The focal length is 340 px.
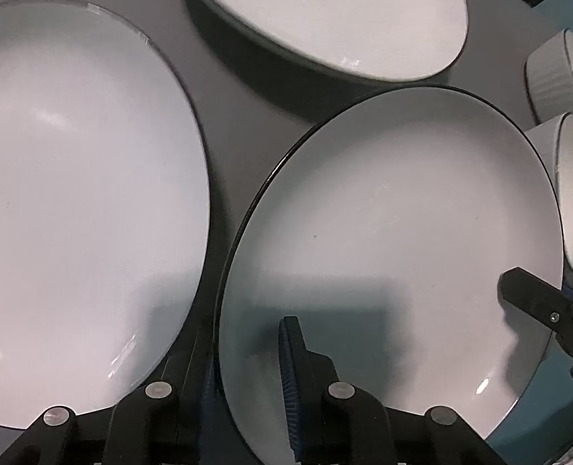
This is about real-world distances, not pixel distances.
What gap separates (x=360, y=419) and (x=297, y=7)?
0.585 feet

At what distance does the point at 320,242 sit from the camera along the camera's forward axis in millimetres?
127

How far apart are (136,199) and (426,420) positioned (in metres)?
0.135

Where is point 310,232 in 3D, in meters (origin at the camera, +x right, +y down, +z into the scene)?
(0.009, 0.000, 0.125)

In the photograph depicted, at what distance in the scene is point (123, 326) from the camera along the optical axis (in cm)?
13.8

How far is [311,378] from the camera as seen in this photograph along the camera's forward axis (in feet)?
0.284

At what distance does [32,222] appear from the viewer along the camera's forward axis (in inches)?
4.84

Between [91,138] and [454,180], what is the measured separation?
0.163m

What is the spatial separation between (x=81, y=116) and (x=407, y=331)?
178 mm

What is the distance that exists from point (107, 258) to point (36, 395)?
0.082 meters

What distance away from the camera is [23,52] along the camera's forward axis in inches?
4.47

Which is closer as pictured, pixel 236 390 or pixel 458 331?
pixel 236 390

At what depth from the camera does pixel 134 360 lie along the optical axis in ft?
0.450

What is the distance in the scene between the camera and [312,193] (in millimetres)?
121

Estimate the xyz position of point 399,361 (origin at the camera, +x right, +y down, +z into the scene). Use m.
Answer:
(0.053, 0.058, 0.142)

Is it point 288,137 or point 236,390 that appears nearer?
point 236,390

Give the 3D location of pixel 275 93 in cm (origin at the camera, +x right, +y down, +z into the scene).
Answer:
(-0.4, -7.3, 16.8)

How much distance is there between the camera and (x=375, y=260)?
0.135 metres

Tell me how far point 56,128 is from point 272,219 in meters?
0.110

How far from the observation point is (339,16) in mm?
160
